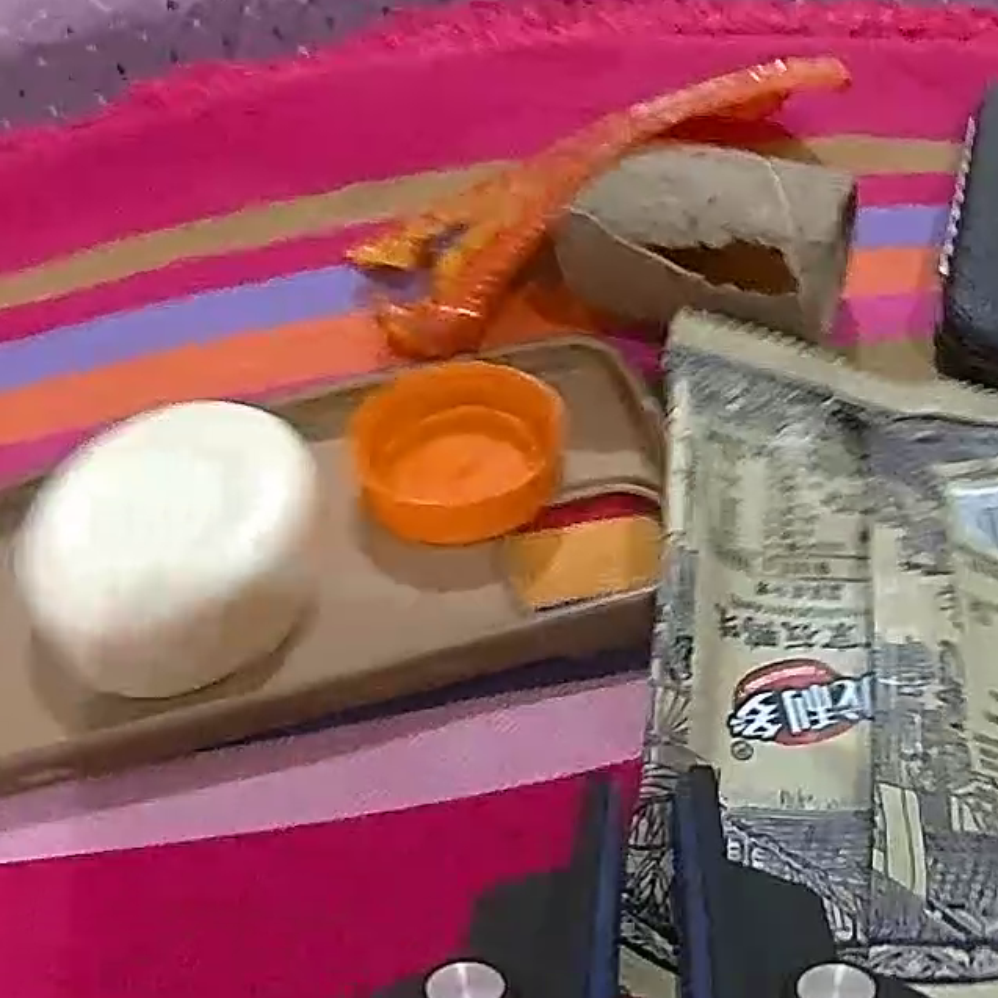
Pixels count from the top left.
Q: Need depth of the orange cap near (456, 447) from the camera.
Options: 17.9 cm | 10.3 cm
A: 17.9 cm
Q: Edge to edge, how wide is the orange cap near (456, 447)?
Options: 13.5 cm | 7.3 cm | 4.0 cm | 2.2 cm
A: 4.0 cm
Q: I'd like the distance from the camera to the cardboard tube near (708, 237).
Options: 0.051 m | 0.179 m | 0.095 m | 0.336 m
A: 0.179 m
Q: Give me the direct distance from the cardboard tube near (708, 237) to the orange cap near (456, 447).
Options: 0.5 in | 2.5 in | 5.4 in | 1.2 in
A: 2.5 in
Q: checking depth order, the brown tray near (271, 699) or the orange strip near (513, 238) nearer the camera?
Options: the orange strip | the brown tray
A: the brown tray
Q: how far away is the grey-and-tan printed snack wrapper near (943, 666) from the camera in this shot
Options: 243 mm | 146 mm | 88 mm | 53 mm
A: 146 mm
